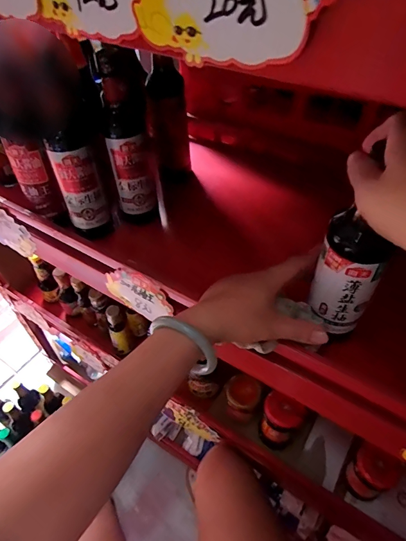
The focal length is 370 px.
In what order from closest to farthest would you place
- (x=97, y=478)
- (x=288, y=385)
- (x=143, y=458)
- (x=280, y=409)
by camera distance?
(x=97, y=478)
(x=288, y=385)
(x=280, y=409)
(x=143, y=458)

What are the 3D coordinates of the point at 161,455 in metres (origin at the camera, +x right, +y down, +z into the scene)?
(-0.117, 0.523, 1.039)

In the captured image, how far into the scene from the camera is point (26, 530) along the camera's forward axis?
258 mm

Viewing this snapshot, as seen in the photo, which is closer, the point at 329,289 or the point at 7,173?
the point at 329,289

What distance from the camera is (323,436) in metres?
0.711

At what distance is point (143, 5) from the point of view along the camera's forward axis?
22.6cm

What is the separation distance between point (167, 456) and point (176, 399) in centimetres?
39.2

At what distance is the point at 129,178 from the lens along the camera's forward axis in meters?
0.541

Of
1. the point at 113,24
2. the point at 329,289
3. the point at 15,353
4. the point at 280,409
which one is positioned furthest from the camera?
the point at 15,353

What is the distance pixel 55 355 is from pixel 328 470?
901 millimetres

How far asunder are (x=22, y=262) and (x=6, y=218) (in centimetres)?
32.8

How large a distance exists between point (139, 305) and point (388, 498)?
0.548 m

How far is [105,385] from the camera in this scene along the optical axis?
32.2cm

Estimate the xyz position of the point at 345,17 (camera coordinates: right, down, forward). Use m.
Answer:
(0.071, -0.126, 0.183)

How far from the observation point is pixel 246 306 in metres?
0.372

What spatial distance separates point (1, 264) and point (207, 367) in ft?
2.515

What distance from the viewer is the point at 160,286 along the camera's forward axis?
46.5 cm

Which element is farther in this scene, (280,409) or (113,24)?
(280,409)

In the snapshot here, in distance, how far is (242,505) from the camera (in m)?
0.623

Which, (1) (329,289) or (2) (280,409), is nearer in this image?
(1) (329,289)

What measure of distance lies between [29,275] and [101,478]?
0.727 m

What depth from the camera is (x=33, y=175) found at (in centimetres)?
53.3

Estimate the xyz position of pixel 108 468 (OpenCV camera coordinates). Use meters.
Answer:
(-0.079, 0.165, 0.308)
